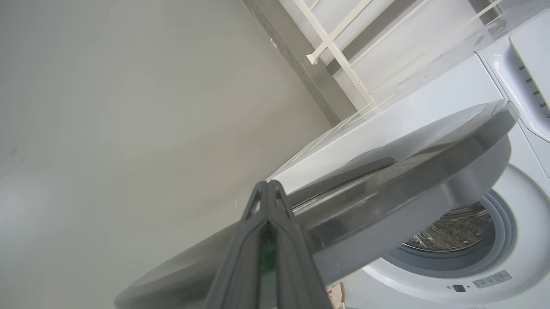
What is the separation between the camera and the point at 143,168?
59.4 centimetres

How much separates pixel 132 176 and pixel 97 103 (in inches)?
8.73

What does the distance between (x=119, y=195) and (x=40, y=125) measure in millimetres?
247

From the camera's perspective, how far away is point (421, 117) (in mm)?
347

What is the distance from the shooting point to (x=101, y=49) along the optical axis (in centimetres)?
59.6

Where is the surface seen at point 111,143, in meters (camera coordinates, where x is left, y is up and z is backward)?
(0.446, 0.014, -0.561)

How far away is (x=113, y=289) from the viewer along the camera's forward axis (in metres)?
0.462

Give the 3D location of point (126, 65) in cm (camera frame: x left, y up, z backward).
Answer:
(46.1, 26.0, -63.4)

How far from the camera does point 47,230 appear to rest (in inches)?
17.01

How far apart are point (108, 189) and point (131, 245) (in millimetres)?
155

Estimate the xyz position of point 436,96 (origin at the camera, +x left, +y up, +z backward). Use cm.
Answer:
(-26.0, 8.4, -33.1)

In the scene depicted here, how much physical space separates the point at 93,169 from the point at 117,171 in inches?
2.08

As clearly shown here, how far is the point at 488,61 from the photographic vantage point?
11.27 inches

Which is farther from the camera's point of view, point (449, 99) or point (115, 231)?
point (115, 231)

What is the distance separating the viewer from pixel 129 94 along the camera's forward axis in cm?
61.9

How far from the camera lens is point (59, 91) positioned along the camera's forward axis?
0.508 m

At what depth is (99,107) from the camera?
560 mm

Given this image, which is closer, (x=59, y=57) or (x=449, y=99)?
(x=449, y=99)

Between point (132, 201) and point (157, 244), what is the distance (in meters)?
0.136

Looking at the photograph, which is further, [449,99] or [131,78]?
[131,78]

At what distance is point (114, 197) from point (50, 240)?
0.148m
